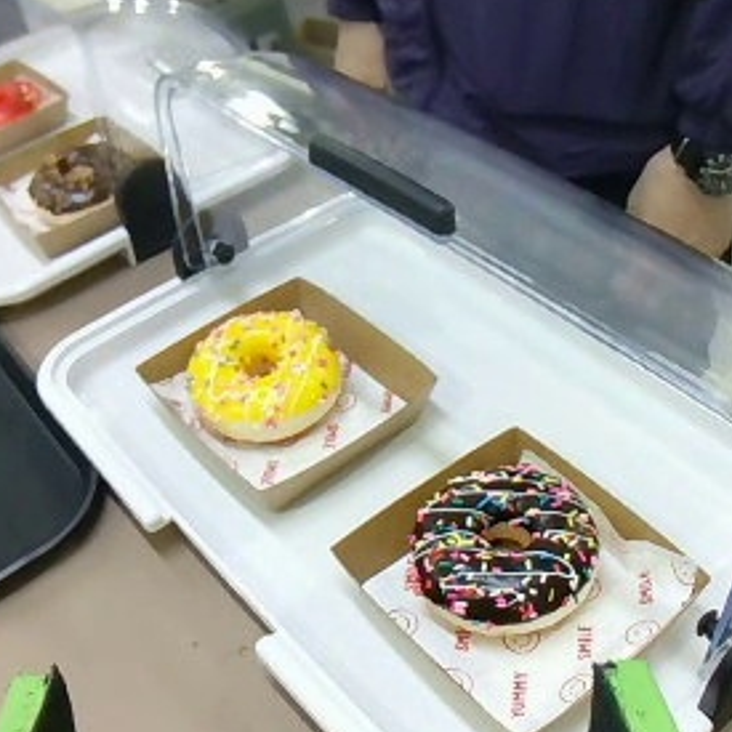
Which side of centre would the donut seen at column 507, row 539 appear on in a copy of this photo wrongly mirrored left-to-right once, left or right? Left
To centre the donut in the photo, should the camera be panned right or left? Right
